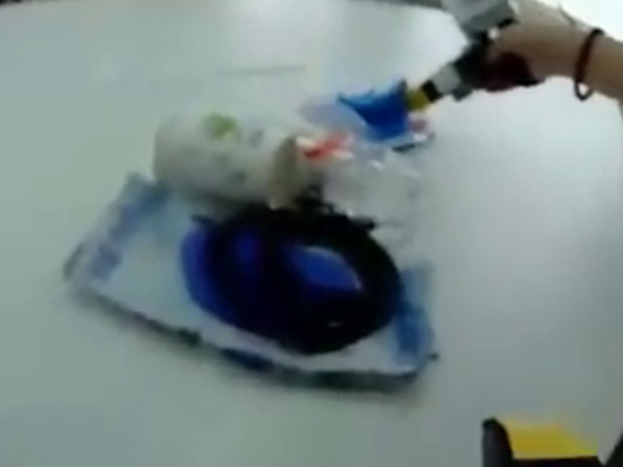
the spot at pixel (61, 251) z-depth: 26 centimetres
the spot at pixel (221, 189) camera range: 29 centimetres
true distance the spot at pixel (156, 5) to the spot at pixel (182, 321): 84 centimetres
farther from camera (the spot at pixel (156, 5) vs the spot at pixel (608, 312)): the spot at pixel (156, 5)
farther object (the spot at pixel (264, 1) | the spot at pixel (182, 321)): the spot at pixel (264, 1)
